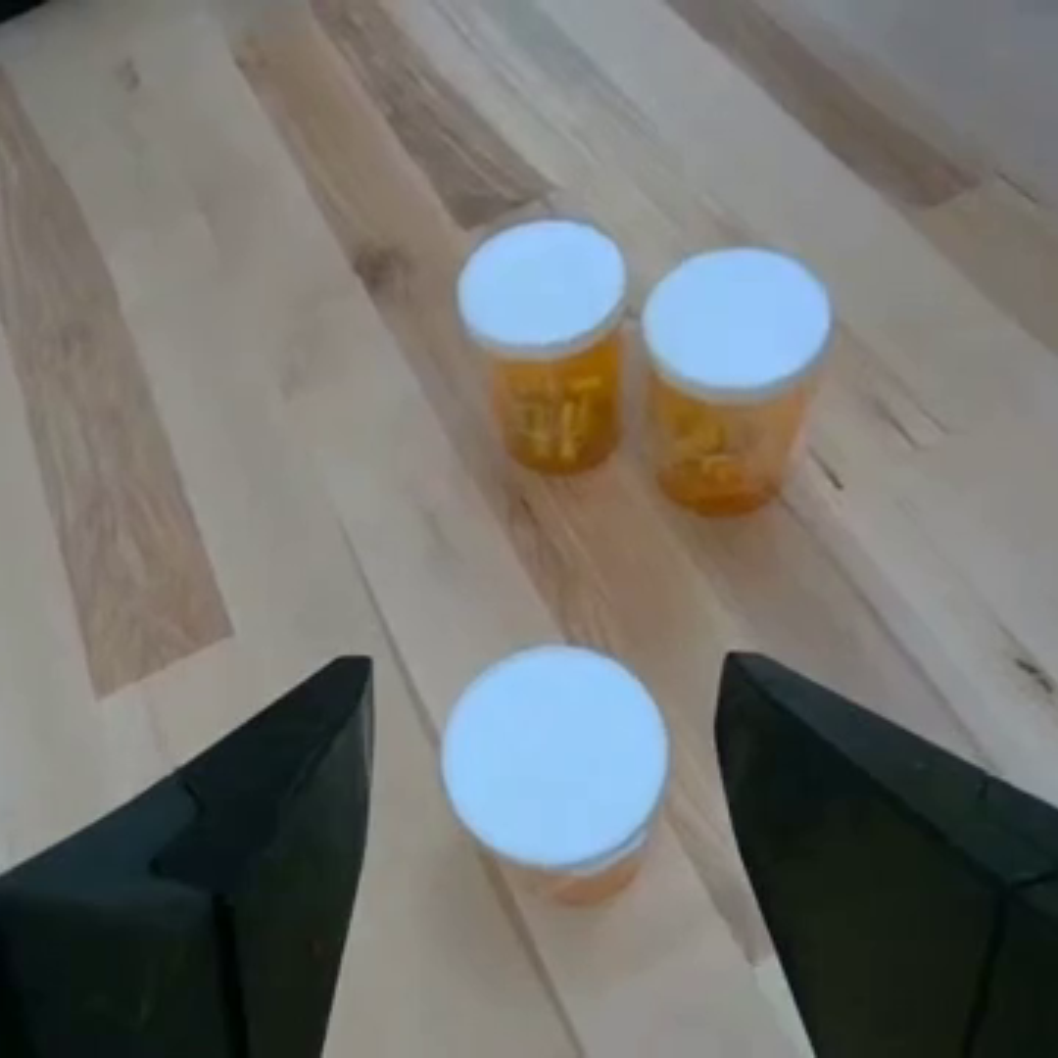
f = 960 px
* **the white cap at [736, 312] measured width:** 1.8in
